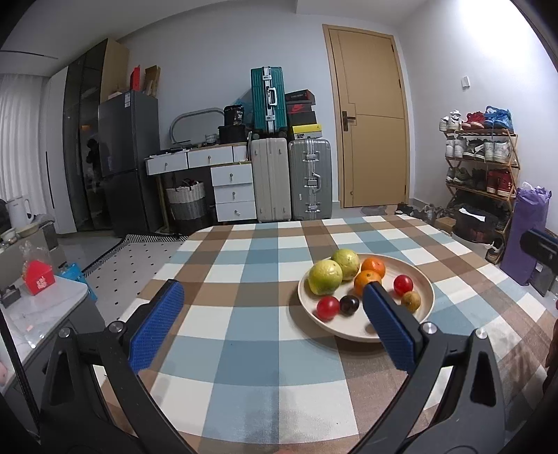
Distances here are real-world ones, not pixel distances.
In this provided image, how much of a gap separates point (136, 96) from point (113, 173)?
105.6cm

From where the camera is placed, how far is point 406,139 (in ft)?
8.511

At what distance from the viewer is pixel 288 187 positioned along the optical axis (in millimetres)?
2050

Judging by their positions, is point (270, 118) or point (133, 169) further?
point (133, 169)

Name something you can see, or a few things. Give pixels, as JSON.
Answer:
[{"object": "low counter", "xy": [42, 314]}, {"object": "cream plate", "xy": [349, 330]}]

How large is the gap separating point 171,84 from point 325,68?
7.191 feet

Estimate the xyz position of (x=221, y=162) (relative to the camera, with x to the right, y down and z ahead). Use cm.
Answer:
(-51.9, -57.0, 208.3)

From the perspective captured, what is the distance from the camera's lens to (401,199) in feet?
9.360

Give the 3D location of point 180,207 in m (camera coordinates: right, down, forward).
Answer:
(-1.005, -0.124, 2.187)

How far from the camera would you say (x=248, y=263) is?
50.0cm

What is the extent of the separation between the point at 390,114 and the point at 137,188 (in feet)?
11.599

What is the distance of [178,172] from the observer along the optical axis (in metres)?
2.376

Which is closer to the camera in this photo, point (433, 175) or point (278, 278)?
point (278, 278)

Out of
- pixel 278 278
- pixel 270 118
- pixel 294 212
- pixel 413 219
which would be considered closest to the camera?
pixel 278 278

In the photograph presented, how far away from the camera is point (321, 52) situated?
223.9 cm

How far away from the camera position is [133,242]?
84.36 inches

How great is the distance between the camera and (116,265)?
161.2 cm

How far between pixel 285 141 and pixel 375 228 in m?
1.485
